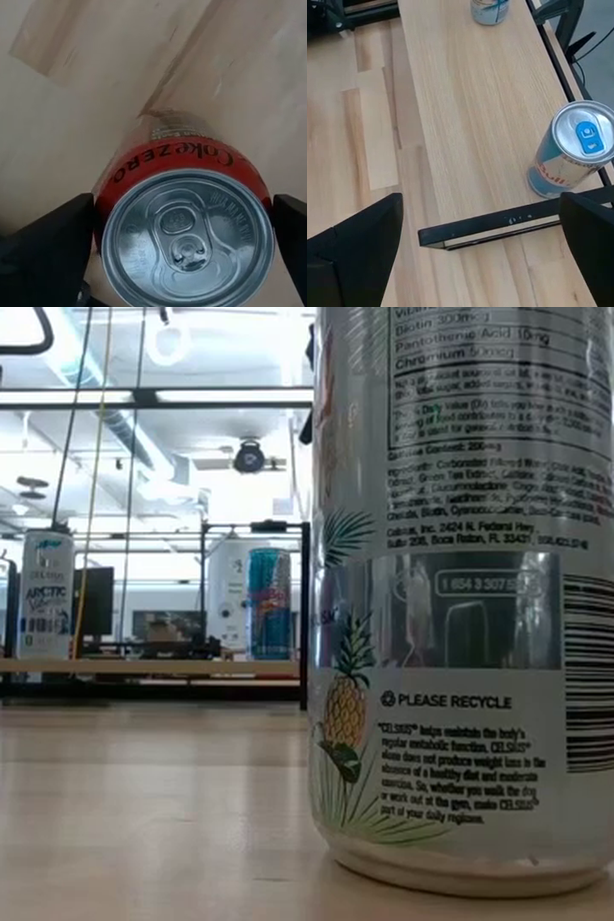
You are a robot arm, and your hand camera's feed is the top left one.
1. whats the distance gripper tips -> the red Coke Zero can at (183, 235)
approximately 12 millimeters
